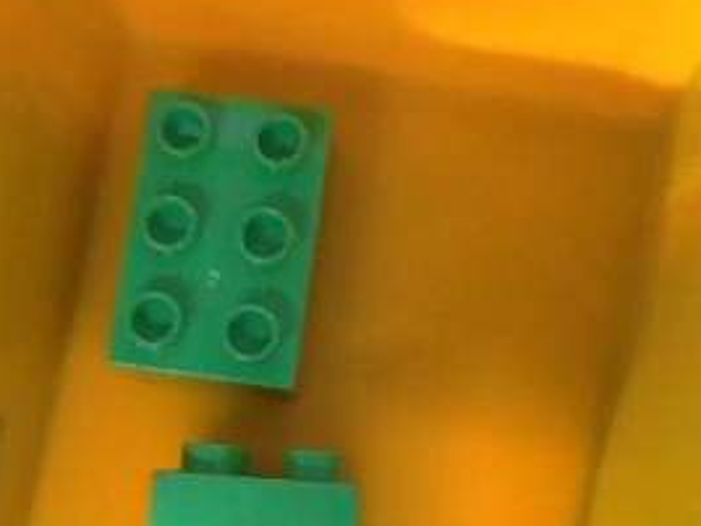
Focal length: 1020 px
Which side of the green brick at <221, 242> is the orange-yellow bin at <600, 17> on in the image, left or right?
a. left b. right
b.
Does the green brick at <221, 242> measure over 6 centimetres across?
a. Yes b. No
b.
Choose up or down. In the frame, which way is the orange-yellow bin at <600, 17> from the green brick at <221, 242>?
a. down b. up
b.
